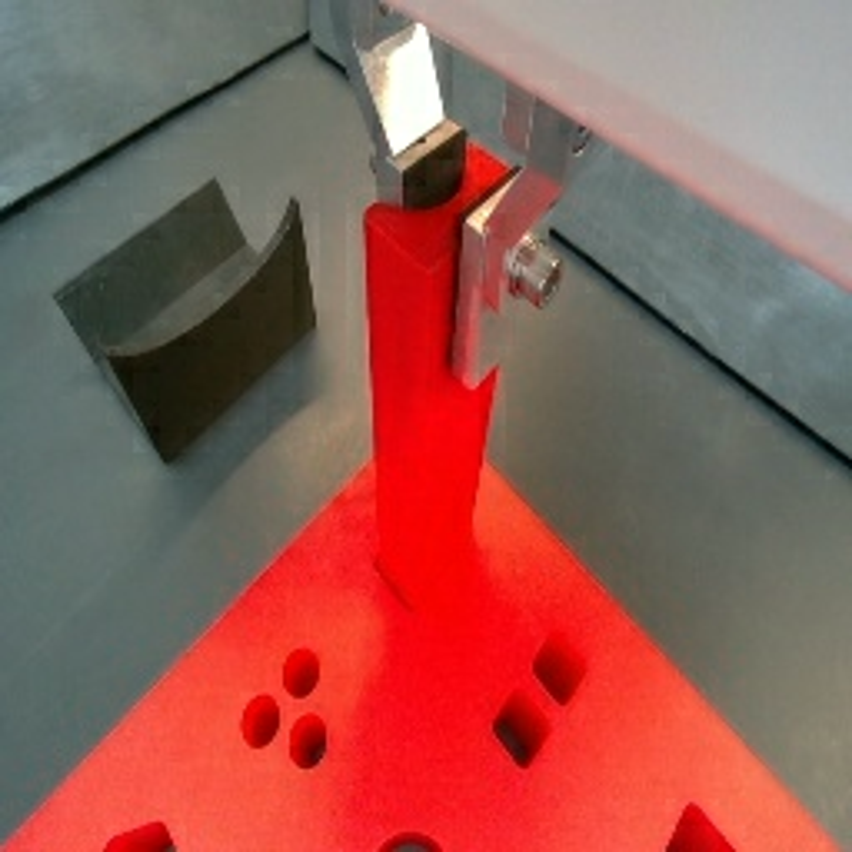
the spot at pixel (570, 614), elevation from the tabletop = 5.0 cm
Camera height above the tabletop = 26.8 cm
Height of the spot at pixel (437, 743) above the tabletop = 5.0 cm
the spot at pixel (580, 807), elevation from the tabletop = 5.1 cm
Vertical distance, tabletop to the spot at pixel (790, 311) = 3.6 cm
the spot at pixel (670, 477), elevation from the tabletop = 0.0 cm
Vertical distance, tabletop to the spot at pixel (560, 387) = 0.0 cm
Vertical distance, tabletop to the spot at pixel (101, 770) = 5.1 cm
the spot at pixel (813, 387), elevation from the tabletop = 1.8 cm
